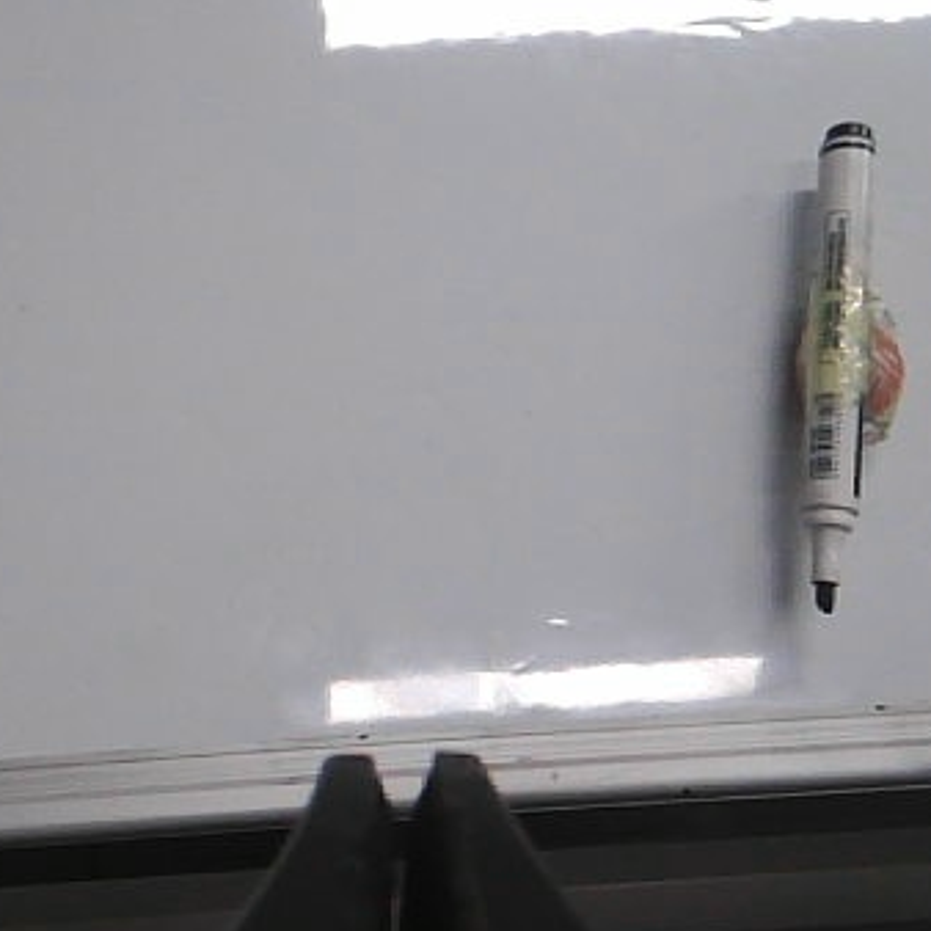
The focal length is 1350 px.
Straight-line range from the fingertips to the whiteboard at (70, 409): 258 millimetres.
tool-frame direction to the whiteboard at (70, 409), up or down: Down.
